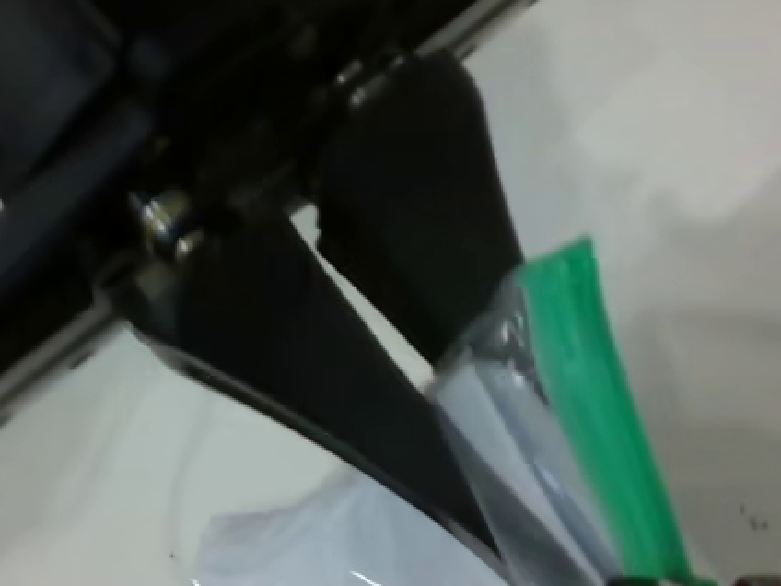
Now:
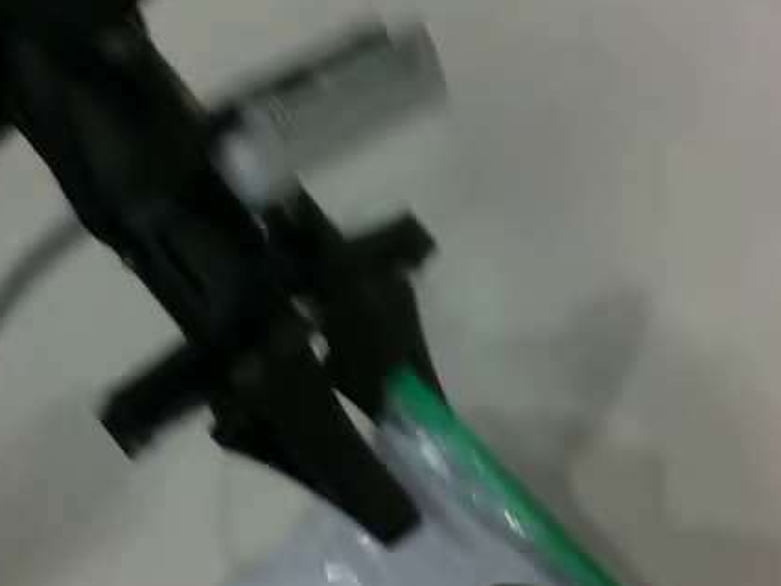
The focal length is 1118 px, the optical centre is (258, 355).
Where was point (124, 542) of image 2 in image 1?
[62, 474]
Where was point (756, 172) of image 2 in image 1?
out of view
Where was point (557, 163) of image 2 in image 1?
out of view
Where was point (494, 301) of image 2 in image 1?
[630, 48]
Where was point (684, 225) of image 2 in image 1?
out of view
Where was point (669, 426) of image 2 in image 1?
out of view
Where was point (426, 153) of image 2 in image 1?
out of view
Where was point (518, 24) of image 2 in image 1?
out of view
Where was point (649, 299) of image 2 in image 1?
out of view
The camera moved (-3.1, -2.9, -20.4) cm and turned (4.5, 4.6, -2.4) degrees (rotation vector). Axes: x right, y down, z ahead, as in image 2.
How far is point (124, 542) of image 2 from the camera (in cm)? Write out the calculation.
In image 1: (62, 474)
Lens distortion: small
With the camera's turn undone = (62, 474) rotated by (-4.5, -4.6, 2.4) degrees = (-42, 556)
Shift in x = -42 - 124 = -166 px
Pixels from centre = -42 - 258 = -300 px
Depth = (focal length * move right - pixels from centre * move ahead) / shift = (1118 * (-3.1) - (-300) * (-20.4)) / (-166) = (-3465.8 - 6120) / (-166) = -9585.8 / (-166) = 57.7 cm
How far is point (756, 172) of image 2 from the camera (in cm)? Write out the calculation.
In image 1: out of view, so can't triangulate
Depth by eye ~ 47.5 cm
